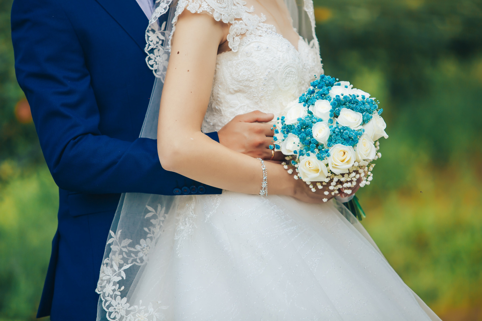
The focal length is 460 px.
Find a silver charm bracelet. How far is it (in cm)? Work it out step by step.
Position in the image: (264, 180)
Endpoints: (261, 159), (264, 196)
Apparent size = √((264 - 261)² + (196 - 159)²) = 37 px
Physical size ≈ 6.3 cm
Distance = focal length × physical size / apparent size = 460 × 6.3 / 37 = 78.3 cm
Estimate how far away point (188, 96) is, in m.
0.73
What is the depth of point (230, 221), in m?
0.77
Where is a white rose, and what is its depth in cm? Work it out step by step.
Position in the image: (312, 169)
Endpoints: (299, 161), (326, 177)
Apparent size = √((326 - 299)² + (177 - 161)²) = 31 px
Physical size ≈ 5.0 cm
Distance = focal length × physical size / apparent size = 460 × 5.0 / 31 = 74.2 cm
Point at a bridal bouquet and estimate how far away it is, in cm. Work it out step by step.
Position in the image: (330, 135)
Endpoints: (326, 201), (334, 78)
Apparent size = √((334 - 326)² + (201 - 78)²) = 123 px
Physical size ≈ 20.5 cm
Distance = focal length × physical size / apparent size = 460 × 20.5 / 123 = 76.7 cm
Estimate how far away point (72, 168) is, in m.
0.77
